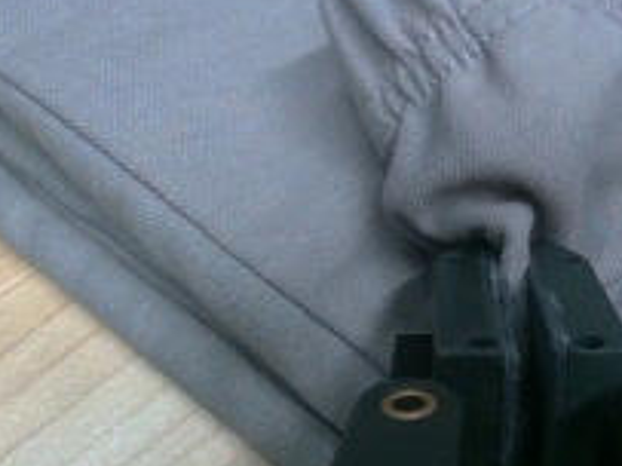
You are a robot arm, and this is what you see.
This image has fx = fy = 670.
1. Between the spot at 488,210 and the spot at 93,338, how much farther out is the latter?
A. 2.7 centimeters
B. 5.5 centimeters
A.
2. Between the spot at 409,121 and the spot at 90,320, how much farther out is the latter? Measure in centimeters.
2.6 centimeters
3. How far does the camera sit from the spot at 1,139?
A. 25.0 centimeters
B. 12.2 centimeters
B.
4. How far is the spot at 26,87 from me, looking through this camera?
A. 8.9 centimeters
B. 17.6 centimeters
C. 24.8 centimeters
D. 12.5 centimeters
D.
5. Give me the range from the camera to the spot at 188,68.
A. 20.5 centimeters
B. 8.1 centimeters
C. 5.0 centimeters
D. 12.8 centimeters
D.
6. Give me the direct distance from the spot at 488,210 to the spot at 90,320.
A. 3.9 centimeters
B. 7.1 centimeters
B.
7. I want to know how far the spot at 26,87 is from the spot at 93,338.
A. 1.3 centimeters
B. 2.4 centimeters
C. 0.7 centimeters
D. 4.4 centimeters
D.
